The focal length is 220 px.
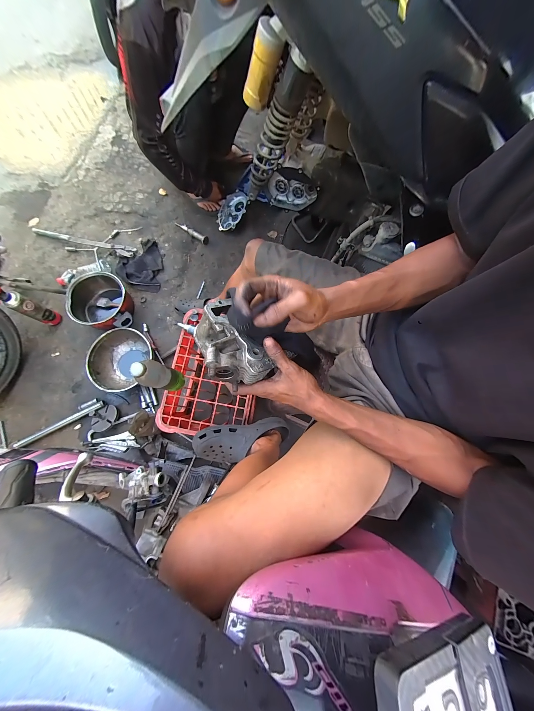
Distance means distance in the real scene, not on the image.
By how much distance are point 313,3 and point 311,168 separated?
1.470 feet

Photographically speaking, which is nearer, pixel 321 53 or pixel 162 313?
pixel 321 53

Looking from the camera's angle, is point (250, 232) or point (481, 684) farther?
point (250, 232)

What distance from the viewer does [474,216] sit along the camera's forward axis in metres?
0.27

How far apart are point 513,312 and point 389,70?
0.30 metres

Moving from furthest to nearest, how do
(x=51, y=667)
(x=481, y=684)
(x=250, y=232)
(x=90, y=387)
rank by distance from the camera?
(x=250, y=232) > (x=90, y=387) > (x=481, y=684) > (x=51, y=667)

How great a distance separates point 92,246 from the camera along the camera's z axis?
110.3cm

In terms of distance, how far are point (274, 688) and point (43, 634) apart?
13.8 centimetres

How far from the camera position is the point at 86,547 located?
0.17m

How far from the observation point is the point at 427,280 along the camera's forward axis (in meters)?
0.31

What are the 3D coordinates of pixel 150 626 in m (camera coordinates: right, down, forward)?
(-0.072, 0.168, 0.139)

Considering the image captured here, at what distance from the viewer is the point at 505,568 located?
201 millimetres

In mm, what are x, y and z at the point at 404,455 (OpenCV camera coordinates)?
(179, 130, 292)

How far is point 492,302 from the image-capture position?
211 millimetres

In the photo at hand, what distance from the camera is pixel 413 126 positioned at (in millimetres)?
284

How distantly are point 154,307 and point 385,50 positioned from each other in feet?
3.39

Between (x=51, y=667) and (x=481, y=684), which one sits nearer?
(x=51, y=667)

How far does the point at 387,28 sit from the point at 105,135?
1.81m

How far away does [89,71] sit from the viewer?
4.882ft

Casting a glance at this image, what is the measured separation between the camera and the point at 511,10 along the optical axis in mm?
216

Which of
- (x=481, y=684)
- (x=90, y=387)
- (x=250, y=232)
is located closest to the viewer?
(x=481, y=684)

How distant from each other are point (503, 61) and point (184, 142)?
0.98 meters

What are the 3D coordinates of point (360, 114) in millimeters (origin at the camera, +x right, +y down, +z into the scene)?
(123, -318, 296)
